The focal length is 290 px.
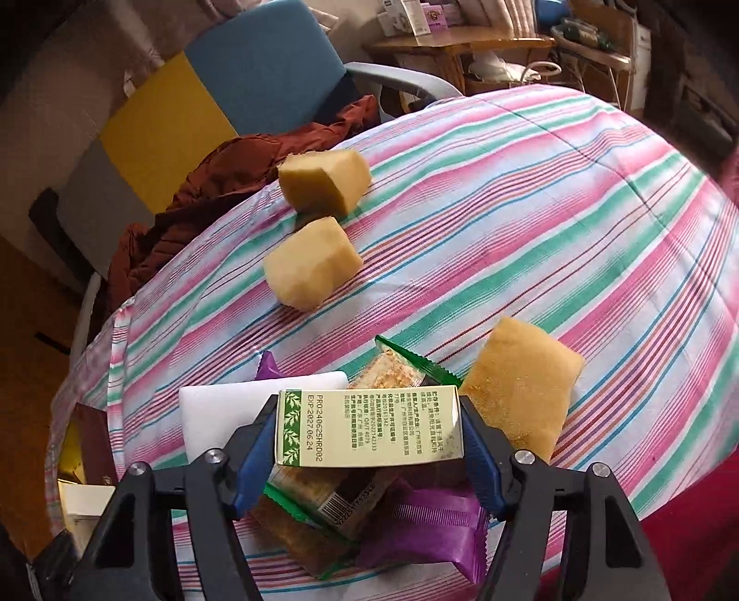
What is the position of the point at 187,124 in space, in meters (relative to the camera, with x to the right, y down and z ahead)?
(-0.525, -0.579, 0.549)

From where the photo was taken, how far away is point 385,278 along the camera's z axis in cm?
21.1

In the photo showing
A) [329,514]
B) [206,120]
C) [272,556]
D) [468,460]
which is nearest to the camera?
[468,460]

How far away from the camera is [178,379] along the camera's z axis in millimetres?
238

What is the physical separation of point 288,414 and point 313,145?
44.3cm

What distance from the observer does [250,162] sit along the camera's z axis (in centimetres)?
40.2

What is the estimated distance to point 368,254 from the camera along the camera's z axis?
225mm

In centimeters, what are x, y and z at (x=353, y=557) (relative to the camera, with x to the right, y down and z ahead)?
(-0.8, 13.6, 12.3)

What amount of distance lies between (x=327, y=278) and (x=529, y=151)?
24.8cm

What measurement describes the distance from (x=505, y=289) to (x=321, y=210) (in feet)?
0.61

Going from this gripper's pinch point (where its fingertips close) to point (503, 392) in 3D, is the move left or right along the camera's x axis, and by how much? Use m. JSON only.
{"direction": "right", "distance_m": 0.062}

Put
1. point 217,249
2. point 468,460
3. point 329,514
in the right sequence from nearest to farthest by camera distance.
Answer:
point 468,460
point 329,514
point 217,249

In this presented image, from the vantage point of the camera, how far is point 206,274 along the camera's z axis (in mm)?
293

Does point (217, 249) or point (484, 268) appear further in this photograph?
point (217, 249)

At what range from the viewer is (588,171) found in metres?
0.19

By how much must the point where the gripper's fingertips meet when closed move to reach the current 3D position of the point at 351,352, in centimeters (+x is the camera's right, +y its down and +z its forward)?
(-1.2, -1.6, 6.5)

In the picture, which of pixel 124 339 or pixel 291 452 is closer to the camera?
pixel 291 452

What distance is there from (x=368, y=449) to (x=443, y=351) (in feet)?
0.31

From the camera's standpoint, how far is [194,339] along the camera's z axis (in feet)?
0.83

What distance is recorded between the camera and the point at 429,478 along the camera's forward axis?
123mm

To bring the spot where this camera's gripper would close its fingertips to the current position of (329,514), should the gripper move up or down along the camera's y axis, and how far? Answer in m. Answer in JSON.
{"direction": "down", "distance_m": 0.054}

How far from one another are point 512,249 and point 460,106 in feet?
0.90

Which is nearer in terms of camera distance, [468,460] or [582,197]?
[468,460]

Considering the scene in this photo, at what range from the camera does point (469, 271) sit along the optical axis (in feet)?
0.62

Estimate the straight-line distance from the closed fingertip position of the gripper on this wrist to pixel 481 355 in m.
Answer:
0.06

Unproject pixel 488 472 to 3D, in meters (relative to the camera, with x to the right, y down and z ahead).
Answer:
(0.036, 0.045, 0.072)

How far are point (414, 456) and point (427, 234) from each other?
0.17 meters
